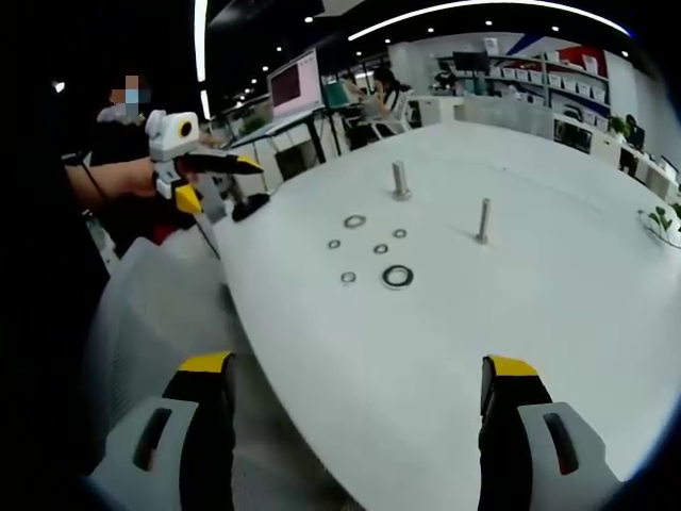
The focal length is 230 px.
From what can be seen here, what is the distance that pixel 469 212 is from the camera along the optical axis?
11.97 inches

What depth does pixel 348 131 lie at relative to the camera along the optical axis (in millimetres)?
2262

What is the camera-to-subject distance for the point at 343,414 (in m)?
0.150

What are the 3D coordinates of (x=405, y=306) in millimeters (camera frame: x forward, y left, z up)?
(217, -57, -45)

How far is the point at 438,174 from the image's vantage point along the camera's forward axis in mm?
426

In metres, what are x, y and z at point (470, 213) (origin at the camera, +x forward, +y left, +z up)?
(0.302, -0.184, 0.072)

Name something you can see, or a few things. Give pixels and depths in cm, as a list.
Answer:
- large upright bolt (401, 179): 35.5 cm
- thin small bolt (483, 220): 23.7 cm

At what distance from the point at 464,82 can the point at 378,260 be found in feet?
12.149

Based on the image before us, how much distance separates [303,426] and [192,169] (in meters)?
0.379

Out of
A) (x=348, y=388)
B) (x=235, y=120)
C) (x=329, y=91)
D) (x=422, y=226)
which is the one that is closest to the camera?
(x=348, y=388)

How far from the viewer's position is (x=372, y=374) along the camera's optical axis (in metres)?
0.173

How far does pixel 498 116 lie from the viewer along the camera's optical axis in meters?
0.772

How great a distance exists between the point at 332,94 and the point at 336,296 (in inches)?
78.72

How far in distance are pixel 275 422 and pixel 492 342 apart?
205 millimetres

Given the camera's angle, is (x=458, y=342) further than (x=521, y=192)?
No

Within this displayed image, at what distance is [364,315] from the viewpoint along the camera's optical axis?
0.722 ft

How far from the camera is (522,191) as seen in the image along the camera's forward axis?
1.048 feet

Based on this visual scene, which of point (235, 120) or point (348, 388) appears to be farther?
point (235, 120)
